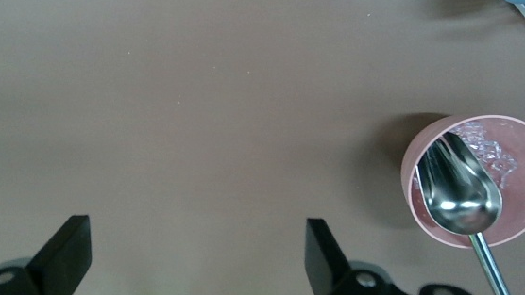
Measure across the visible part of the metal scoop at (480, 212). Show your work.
Actual size: about 8.0 cm
Edges: (454, 233), (501, 196)
Size in the image = sqrt((501 - 454)^2 + (233 - 196)^2) = 60 px
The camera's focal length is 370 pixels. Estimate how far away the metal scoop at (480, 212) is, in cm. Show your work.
Distance = focal length * actual size / size in the image = 370 * 8.0 / 60 = 49.3 cm
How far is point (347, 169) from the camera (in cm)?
58.7
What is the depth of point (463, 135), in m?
0.542
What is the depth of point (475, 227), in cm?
50.3
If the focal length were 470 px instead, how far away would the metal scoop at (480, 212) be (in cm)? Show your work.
Distance = focal length * actual size / size in the image = 470 * 8.0 / 60 = 62.7 cm
